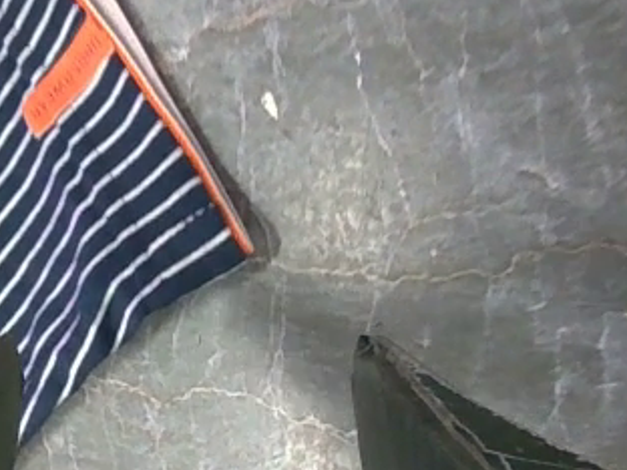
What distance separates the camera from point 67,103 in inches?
7.64

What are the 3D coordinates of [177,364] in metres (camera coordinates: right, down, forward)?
(-0.030, 0.029, 0.191)

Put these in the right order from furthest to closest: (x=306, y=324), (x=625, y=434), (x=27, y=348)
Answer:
(x=27, y=348) > (x=306, y=324) > (x=625, y=434)

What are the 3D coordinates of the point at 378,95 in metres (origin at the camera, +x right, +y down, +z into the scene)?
(0.012, -0.027, 0.171)

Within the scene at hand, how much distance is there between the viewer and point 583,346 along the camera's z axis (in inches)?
6.29

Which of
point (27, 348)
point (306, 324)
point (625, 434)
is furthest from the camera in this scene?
point (27, 348)

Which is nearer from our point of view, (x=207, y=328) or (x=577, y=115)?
(x=577, y=115)

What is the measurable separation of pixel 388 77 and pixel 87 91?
0.07 m

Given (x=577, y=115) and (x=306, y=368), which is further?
(x=306, y=368)

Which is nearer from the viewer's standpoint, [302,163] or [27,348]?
[302,163]

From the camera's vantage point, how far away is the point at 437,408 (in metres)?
0.11

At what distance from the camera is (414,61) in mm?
168

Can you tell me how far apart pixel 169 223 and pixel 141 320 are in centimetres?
2.2

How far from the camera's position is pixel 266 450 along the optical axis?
0.602 ft

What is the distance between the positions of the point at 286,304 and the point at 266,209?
0.02 m

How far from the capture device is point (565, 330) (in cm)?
16.1

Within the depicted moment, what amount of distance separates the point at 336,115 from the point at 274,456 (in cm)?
7.2

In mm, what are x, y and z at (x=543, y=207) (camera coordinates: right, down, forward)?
(40, -5, 161)

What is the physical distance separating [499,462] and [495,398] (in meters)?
0.07

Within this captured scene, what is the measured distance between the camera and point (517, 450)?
0.10m

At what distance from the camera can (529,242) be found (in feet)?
0.53

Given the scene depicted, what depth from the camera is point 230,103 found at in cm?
18.3
